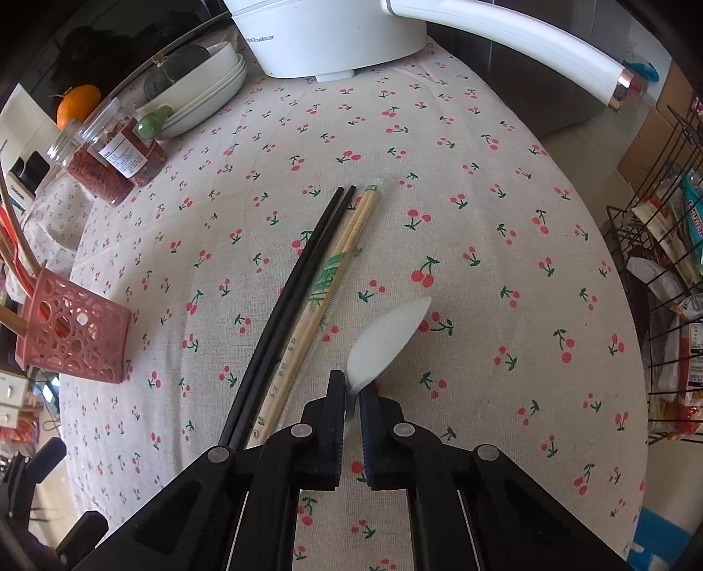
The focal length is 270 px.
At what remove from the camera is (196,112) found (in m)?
0.213

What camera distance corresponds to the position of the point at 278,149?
19.1 cm

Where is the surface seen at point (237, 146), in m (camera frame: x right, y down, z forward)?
(-0.110, -0.153, 0.205)

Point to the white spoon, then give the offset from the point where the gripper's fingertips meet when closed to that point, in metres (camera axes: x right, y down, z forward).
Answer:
(387,343), offset (0.013, -0.022, -0.016)

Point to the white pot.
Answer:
(325, 34)

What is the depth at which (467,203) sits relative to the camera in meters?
0.145

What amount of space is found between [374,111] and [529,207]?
0.148 meters

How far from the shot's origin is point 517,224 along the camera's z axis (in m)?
0.135

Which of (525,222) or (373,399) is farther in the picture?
(525,222)

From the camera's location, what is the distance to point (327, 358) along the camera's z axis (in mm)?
135

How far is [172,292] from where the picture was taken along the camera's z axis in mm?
171

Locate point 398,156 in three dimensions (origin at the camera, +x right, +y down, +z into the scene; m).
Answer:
(0.031, -0.107, 0.166)

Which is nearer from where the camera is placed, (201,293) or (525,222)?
(525,222)

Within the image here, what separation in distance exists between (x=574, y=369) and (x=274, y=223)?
7.86 inches

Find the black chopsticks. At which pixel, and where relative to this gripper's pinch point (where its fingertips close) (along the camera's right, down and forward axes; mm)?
(289, 303), offset (-36, -40, 15)

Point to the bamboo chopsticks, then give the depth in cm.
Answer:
(325, 289), 14.1 cm

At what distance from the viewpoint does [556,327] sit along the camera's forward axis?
0.113m

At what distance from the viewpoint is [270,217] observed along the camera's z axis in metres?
0.171

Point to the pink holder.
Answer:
[72,339]

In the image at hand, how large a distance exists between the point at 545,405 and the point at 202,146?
1.185 feet

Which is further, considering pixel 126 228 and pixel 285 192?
pixel 126 228

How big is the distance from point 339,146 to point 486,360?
17.7 centimetres
